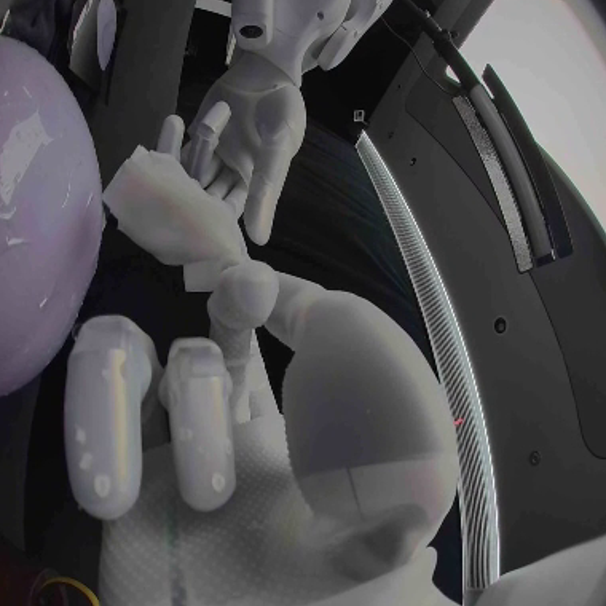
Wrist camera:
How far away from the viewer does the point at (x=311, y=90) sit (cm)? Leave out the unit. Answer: 227.8
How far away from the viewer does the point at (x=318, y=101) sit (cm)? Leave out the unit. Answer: 237.8
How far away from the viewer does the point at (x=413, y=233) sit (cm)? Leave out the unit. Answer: 181.0
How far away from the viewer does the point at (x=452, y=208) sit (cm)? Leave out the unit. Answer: 155.3
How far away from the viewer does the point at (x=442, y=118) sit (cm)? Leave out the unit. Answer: 164.3
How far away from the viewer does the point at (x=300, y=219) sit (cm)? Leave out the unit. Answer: 121.3
